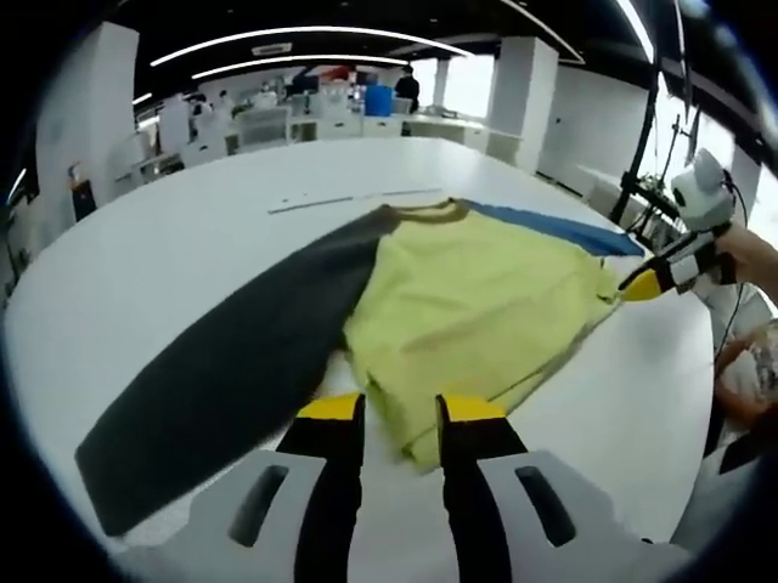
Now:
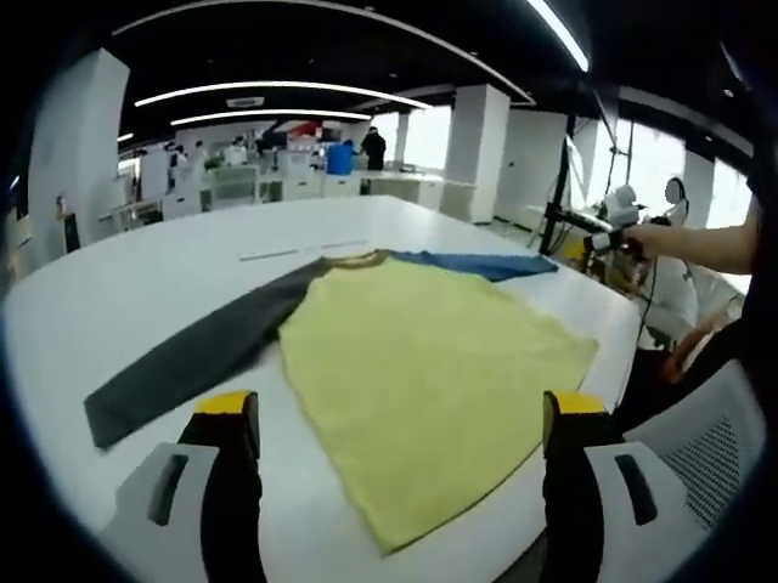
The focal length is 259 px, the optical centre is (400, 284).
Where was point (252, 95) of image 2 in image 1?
[279, 41]
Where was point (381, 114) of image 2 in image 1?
[418, 60]
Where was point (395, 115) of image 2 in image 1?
[433, 61]
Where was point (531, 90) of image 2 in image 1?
[582, 49]
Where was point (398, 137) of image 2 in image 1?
[436, 83]
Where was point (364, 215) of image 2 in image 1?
[422, 158]
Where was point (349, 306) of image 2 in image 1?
[453, 297]
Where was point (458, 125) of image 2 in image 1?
[504, 76]
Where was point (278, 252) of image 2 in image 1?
[324, 199]
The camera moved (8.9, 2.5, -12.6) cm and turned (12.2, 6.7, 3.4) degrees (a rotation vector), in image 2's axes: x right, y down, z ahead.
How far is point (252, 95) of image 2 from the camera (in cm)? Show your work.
In image 1: (279, 41)
Lens distortion: too large to triangulate
Estimated depth ≈ 402.2 cm
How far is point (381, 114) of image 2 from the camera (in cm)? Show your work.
In image 1: (418, 60)
Lens distortion: too large to triangulate
Estimated depth ≈ 582.1 cm
